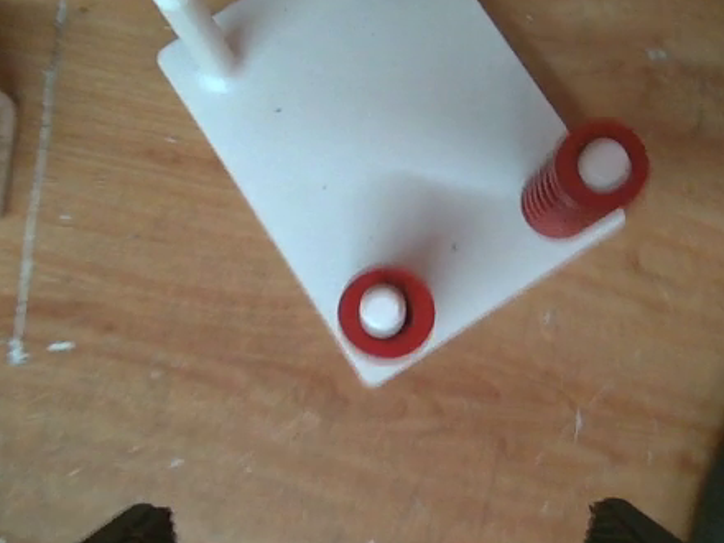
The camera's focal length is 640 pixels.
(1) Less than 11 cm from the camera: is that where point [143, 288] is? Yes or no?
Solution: No.
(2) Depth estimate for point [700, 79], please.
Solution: Approximately 26.6 cm.
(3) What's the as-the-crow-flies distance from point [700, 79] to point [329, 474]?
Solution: Approximately 22.3 cm.
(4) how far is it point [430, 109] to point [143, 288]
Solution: Approximately 13.7 cm.
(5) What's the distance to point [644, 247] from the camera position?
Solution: Approximately 25.8 cm.
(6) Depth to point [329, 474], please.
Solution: Approximately 25.4 cm.
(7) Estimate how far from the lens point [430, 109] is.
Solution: Approximately 25.4 cm.
